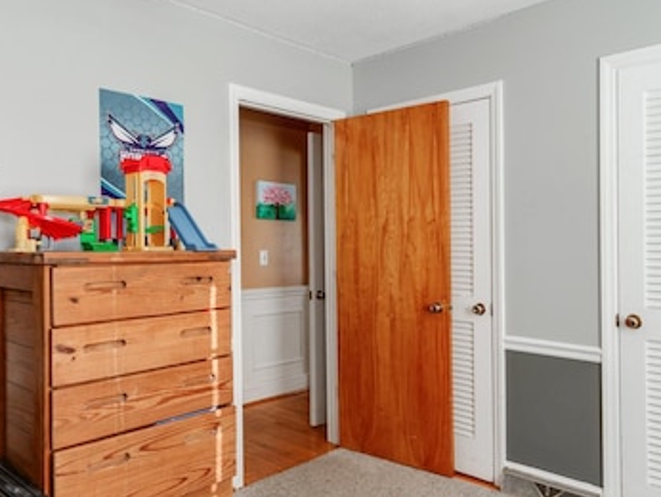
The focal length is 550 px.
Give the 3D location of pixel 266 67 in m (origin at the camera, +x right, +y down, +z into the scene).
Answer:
(-0.36, -1.00, 3.08)

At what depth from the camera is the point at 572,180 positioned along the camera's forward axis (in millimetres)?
2624

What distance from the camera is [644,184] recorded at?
2421 mm

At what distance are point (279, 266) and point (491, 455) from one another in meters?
2.36

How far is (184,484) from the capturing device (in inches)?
80.5

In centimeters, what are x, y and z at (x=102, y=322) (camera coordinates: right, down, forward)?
(-76, 24, 183)

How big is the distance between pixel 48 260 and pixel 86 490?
2.45ft

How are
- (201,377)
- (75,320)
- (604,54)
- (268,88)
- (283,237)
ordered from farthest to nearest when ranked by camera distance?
1. (283,237)
2. (268,88)
3. (604,54)
4. (201,377)
5. (75,320)

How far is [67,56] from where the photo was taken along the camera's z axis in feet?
7.46

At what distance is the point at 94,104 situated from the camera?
235cm

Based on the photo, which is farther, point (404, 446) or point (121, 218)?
point (404, 446)

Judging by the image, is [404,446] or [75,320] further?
[404,446]

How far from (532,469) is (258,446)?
164cm

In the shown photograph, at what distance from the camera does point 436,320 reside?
3010mm

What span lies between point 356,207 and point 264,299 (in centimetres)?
151

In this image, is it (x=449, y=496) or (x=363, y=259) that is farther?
(x=363, y=259)

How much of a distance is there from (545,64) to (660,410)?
1.66 meters

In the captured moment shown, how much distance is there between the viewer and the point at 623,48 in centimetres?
247

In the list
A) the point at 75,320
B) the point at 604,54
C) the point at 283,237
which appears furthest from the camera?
the point at 283,237

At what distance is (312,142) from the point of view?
12.6 feet

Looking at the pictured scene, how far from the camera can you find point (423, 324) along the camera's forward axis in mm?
3058

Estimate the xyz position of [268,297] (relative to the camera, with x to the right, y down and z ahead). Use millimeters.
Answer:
(-512, 400, 4539)

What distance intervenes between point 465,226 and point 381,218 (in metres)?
0.49
